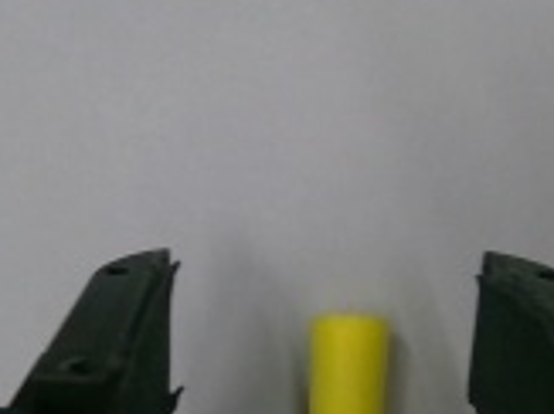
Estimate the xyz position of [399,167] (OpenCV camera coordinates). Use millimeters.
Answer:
(21, -7, 131)

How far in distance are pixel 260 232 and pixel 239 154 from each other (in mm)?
15

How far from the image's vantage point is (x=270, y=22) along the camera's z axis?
0.143 m

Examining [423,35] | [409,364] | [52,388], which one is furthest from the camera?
[423,35]

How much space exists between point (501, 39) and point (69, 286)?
9.0 centimetres

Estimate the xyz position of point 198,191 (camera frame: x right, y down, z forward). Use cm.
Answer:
(-1.4, -0.3, 13.3)

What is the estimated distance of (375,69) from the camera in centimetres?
13.8

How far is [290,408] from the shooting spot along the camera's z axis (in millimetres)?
119

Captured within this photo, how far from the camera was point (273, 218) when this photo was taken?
13.0cm

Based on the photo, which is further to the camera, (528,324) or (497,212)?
(497,212)

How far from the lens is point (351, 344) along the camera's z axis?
110mm

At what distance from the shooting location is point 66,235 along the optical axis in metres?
0.132

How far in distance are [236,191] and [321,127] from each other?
0.063ft

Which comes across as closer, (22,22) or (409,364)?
(409,364)

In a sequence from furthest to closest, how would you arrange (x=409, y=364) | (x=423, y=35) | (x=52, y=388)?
1. (x=423, y=35)
2. (x=409, y=364)
3. (x=52, y=388)

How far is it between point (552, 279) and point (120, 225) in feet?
0.247

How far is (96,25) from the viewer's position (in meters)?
0.146

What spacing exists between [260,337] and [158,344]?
0.039 m

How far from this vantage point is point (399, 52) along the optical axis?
13.9cm

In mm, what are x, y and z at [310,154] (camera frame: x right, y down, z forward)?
(6, -9, 133)

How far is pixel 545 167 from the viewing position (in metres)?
0.129

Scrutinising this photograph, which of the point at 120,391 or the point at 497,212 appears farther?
the point at 497,212

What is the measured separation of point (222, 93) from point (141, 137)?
0.017 meters
